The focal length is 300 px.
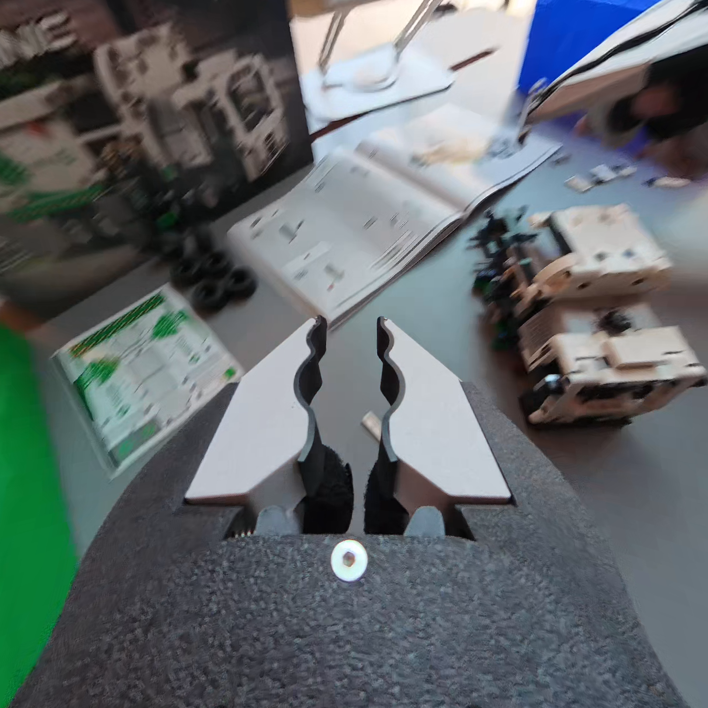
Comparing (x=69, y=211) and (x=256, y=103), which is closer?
(x=69, y=211)

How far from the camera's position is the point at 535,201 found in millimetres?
325

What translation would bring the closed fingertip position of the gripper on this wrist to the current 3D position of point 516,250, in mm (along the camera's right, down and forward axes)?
(117, -60, 61)

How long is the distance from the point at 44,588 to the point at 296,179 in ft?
1.37

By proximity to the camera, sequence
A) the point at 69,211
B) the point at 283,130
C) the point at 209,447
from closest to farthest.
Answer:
the point at 209,447 → the point at 69,211 → the point at 283,130

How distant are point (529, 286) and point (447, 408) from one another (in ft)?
0.52

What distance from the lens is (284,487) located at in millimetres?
67

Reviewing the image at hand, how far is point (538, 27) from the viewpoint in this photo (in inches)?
14.78

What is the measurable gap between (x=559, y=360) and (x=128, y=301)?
0.37 metres

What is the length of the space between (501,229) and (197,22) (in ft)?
1.01

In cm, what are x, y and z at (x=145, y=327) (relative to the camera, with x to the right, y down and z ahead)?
(-19.7, -2.5, 28.1)

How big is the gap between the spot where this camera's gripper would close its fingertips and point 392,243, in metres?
0.18

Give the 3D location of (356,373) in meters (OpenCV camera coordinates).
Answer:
(0.002, 0.016, 0.244)

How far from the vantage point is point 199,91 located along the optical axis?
0.26m

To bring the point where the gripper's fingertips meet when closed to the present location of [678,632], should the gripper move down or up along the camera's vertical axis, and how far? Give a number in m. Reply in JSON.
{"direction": "down", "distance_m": 0.166}

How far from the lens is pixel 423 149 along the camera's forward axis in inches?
14.14

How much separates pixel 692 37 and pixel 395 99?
14.13 inches

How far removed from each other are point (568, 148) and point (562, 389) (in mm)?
364

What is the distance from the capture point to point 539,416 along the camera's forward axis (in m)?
0.20

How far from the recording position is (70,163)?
23.5 cm

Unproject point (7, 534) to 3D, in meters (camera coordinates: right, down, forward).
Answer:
(-0.188, 0.098, 0.162)

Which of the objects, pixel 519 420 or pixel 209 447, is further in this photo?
pixel 519 420

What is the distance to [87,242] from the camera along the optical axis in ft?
0.90

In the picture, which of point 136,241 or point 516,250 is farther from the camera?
point 136,241

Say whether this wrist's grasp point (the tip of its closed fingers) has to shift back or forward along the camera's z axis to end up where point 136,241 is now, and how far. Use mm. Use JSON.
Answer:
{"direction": "forward", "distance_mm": 149}

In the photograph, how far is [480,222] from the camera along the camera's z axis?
0.32 meters

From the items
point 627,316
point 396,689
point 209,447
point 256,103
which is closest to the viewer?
point 396,689
